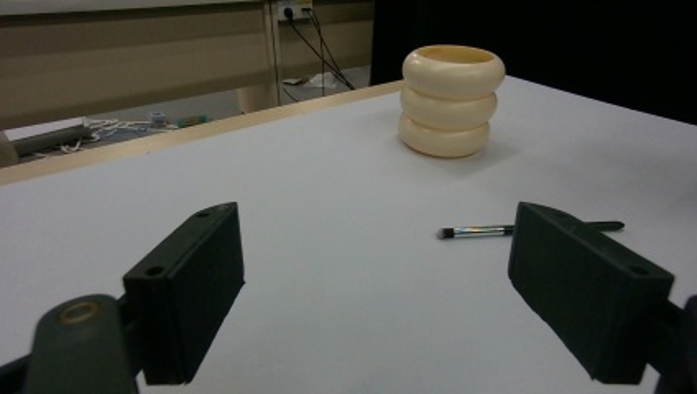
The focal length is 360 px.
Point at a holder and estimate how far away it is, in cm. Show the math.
Position in the image: (451, 99)
Edge pixels: (400, 96), (494, 106)
Apparent span = √((494 − 400)² + (106 − 96)²) = 95 px
Actual span ≈ 9.8 cm
Distance from the camera = focal length × actual span / apparent span = 360 × 9.8 / 95 = 37.1 cm
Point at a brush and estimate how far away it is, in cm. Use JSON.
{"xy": [495, 230], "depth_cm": 28.7}
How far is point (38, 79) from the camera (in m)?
1.256
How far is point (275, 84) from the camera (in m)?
1.750
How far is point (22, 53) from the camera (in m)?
1.202
